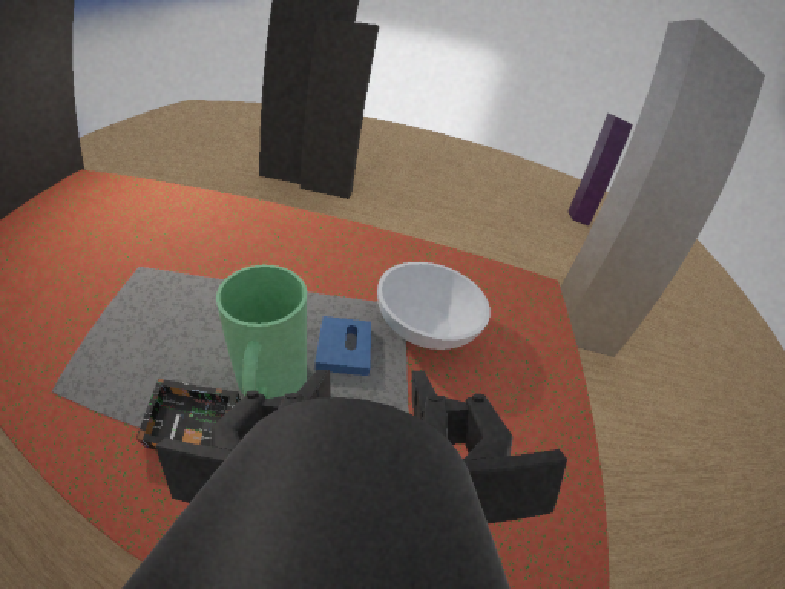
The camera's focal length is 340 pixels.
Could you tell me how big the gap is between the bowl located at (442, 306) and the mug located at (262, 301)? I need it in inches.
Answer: Approx. 3 inches
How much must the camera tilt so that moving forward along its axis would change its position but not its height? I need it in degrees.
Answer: Approx. 39°
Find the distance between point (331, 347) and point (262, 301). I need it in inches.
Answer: Approx. 3 inches
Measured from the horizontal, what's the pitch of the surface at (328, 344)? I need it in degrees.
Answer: Approx. 0°
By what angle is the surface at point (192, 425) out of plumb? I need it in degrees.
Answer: Approx. 90°
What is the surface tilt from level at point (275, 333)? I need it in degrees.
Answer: Approx. 90°
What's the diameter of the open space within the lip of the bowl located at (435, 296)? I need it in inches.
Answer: Approx. 5 inches
